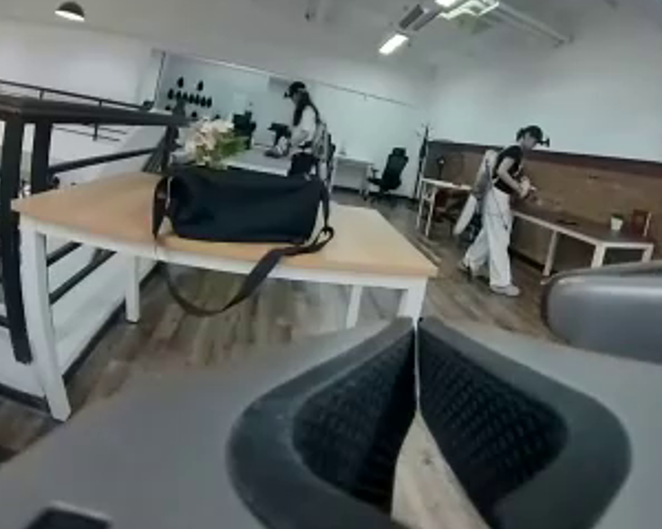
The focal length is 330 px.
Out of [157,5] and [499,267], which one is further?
[157,5]

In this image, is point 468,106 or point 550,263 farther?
point 468,106

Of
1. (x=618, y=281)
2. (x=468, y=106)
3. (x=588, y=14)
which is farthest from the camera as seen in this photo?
(x=468, y=106)

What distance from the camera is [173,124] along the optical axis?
7.225 ft

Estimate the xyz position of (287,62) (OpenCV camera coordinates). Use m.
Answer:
(-0.859, -3.290, 4.953)

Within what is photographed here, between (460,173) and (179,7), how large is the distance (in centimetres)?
562.9

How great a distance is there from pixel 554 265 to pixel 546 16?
115.33 inches

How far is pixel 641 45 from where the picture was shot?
1697 millimetres

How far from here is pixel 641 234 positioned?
2.07m

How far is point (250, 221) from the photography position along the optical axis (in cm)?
89.3

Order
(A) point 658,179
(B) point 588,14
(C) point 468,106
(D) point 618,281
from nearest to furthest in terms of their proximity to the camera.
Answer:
(D) point 618,281 → (A) point 658,179 → (B) point 588,14 → (C) point 468,106

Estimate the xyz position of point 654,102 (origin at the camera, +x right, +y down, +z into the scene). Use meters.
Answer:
(2.695, -1.194, 1.733)

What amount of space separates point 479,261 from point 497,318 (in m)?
0.85

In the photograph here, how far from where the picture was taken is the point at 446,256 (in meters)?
3.62

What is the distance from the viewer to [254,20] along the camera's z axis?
15.551 feet

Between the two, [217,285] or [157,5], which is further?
[157,5]

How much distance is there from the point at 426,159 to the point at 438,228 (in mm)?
1281

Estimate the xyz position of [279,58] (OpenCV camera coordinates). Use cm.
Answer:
(-102.3, -337.7, 496.1)

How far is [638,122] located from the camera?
192.9cm

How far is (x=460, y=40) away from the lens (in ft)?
13.37

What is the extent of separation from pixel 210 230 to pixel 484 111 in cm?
463.0

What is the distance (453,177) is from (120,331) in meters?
4.55

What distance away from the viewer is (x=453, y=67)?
442.3 cm
